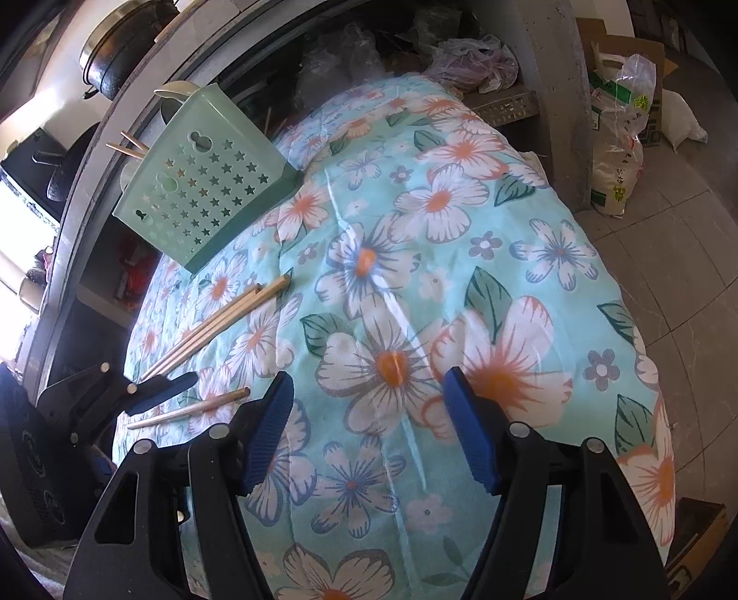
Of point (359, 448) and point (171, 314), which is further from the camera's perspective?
point (171, 314)

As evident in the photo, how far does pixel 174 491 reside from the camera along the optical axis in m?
0.05

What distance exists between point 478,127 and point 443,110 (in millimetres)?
56

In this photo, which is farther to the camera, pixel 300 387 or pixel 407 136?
pixel 407 136

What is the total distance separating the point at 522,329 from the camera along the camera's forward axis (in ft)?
0.36

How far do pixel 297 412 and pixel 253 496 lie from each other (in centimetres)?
5.8

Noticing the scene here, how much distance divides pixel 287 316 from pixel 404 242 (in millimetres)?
84

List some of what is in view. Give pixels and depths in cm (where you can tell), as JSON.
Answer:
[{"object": "holder", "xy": [203, 184], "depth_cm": 22.4}, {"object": "single chopstick", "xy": [193, 408], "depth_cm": 18.1}, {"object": "pot", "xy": [120, 51]}, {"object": "sack", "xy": [617, 153]}]

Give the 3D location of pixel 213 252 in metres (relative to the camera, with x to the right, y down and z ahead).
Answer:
(-0.172, -0.060, 0.284)

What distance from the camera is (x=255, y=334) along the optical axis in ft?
0.59

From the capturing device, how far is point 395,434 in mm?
114

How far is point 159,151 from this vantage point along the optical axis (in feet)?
0.60

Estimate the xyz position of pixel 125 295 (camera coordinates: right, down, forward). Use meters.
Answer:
(-0.845, -0.034, 0.732)

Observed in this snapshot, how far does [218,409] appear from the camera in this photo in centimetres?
16.5

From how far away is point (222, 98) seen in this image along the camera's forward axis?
0.18m

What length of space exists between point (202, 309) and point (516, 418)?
0.26 metres

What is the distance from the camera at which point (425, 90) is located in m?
0.26

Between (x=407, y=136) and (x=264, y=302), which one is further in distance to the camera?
(x=407, y=136)
